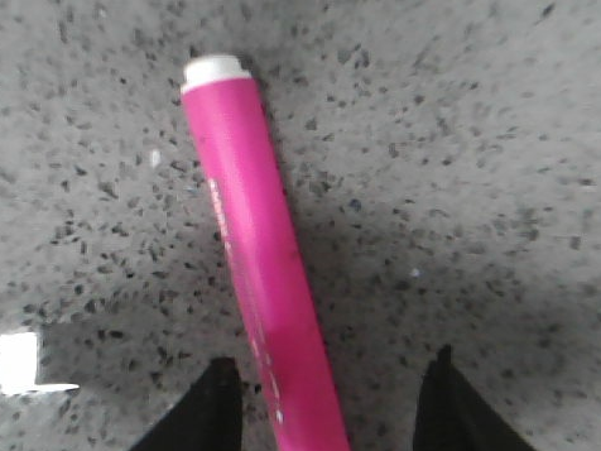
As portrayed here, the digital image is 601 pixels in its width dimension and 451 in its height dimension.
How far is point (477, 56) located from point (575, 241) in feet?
0.167

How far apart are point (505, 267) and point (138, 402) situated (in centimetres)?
9.2

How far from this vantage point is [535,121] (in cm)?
14.7

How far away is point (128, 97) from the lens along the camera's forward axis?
0.464 ft

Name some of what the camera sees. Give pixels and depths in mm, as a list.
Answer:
- speckled grey tabletop (538, 139): 148 mm
- pen (268, 327): 134 mm

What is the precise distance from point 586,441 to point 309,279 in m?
0.081

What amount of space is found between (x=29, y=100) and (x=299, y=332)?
7.7 cm

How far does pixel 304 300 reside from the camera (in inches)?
5.35

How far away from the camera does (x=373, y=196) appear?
146 mm

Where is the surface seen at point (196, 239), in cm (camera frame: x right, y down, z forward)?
(-2.4, 0.3, 14.4)

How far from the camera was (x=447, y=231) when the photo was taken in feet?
0.484

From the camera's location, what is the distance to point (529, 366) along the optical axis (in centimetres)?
15.1

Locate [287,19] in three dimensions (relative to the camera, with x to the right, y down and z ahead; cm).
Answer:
(-0.3, -4.7, 14.3)

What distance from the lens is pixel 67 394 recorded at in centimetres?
14.4

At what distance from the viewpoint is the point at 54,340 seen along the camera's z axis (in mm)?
143
